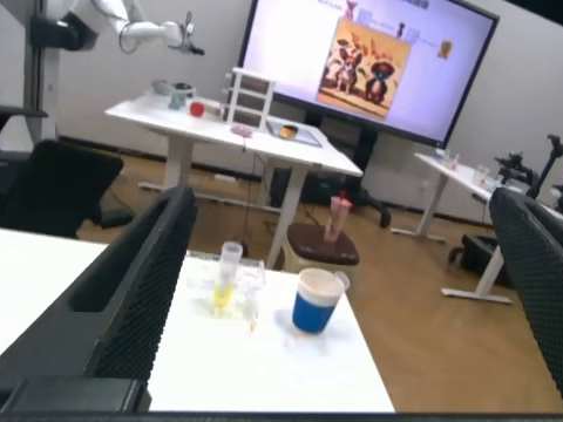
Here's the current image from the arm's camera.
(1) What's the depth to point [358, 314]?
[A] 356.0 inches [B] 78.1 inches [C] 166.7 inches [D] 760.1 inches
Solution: B
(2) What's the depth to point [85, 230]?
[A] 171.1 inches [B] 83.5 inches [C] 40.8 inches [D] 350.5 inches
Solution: B
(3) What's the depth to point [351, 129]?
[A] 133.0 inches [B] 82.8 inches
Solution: A
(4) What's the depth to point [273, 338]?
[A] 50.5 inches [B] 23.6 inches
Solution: B
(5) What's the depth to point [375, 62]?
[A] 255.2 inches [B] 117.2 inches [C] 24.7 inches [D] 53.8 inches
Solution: B
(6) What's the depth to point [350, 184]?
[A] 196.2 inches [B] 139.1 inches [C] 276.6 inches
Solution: B
